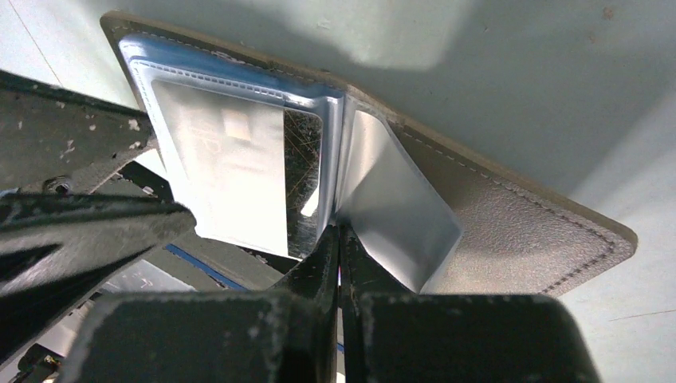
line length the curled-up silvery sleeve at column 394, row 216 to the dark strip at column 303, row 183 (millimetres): 33
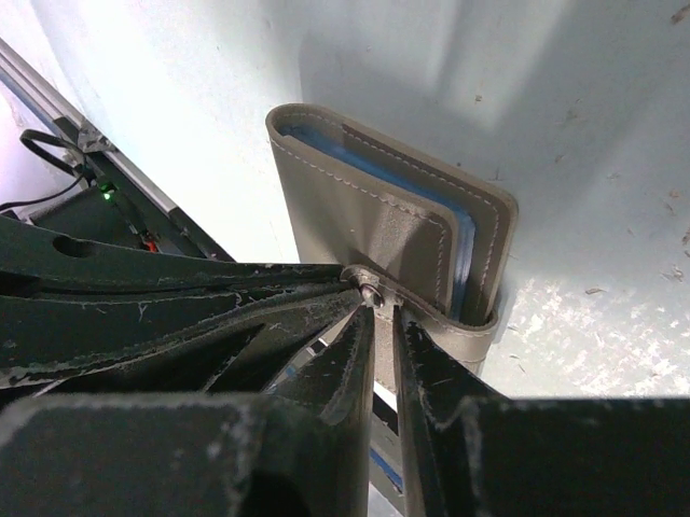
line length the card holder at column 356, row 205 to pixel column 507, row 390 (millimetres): 85
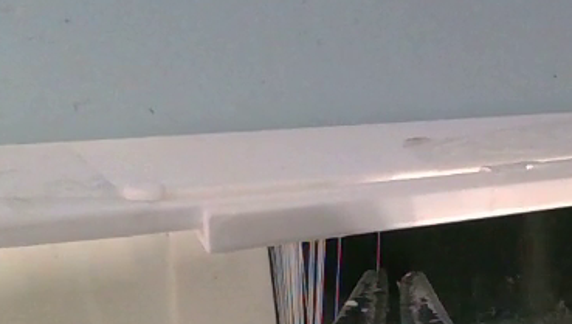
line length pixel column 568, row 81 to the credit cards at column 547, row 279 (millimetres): 62
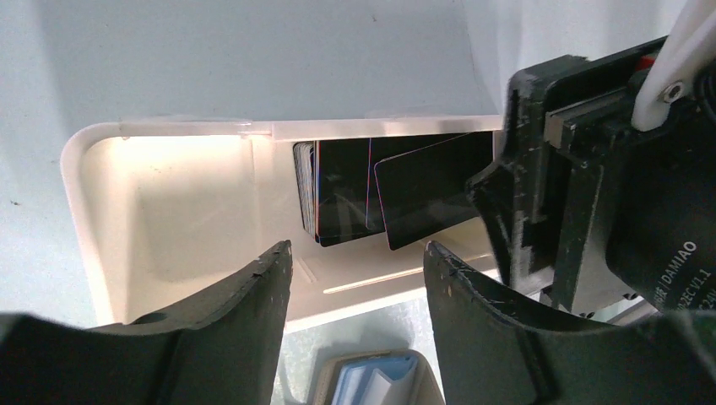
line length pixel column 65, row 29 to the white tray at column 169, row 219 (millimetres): 94
